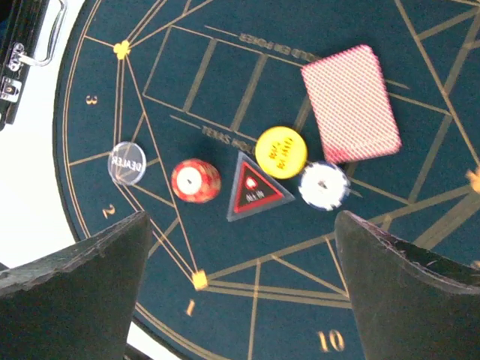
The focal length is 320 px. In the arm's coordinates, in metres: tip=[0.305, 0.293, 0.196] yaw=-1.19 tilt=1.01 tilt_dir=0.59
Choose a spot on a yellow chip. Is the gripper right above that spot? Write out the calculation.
Yellow chip: pixel (281, 152)
Spot straight below the gripper: (301, 213)
Gap right in the image ≈ -0.018 m
Gap up in the image ≈ 0.061 m
Image right, in the arm's axes = (cos(yaw), sin(yaw)) = (cos(-1.19), sin(-1.19)) = (0.372, -0.928)
Image up, in the arm's axes = (-sin(yaw), cos(yaw)) = (0.928, 0.372)
Move = gap right × image right + gap up × image up = -0.018 × (0.372, -0.928) + 0.061 × (0.928, 0.372) = (0.050, 0.039) m
Goal = tip + move = (0.305, 0.293) + (0.050, 0.039) = (0.355, 0.332) m
Length of the move = √(0.050² + 0.039²) = 0.063 m
Lined up (within 0.02 m)? 0.063 ≥ 0.02, so no
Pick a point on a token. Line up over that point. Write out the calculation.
Token: pixel (254, 188)
Spot straight below the gripper: (301, 213)
Gap right in the image ≈ -0.046 m
Gap up in the image ≈ 0.026 m
Image right, in the arm's axes = (cos(yaw), sin(yaw)) = (cos(-1.19), sin(-1.19)) = (0.372, -0.928)
Image up, in the arm's axes = (-sin(yaw), cos(yaw)) = (0.928, 0.372)
Move = gap right × image right + gap up × image up = -0.046 × (0.372, -0.928) + 0.026 × (0.928, 0.372) = (0.007, 0.052) m
Goal = tip + move = (0.305, 0.293) + (0.007, 0.052) = (0.312, 0.345) m
Length of the move = √(0.007² + 0.052²) = 0.052 m
Lined up before the move (within 0.02 m)? 0.052 ≥ 0.02, so no
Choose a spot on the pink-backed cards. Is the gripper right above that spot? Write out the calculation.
Pink-backed cards: pixel (350, 103)
Spot straight below the gripper: (301, 213)
Gap right in the image ≈ 0.050 m
Gap up in the image ≈ 0.101 m
Image right, in the arm's axes = (cos(yaw), sin(yaw)) = (cos(-1.19), sin(-1.19)) = (0.372, -0.928)
Image up, in the arm's axes = (-sin(yaw), cos(yaw)) = (0.928, 0.372)
Move = gap right × image right + gap up × image up = 0.050 × (0.372, -0.928) + 0.101 × (0.928, 0.372) = (0.112, -0.009) m
Goal = tip + move = (0.305, 0.293) + (0.112, -0.009) = (0.417, 0.284) m
Length of the move = √(0.112² + (-0.009)²) = 0.112 m
Lined up (within 0.02 m)? 0.112 ≥ 0.02, so no
